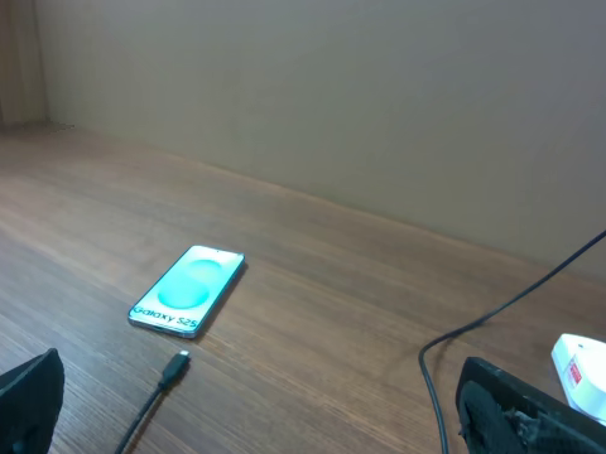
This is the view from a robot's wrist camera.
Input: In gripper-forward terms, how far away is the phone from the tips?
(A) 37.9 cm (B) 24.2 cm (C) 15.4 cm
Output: (B) 24.2 cm
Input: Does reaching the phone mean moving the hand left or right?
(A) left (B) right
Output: (A) left
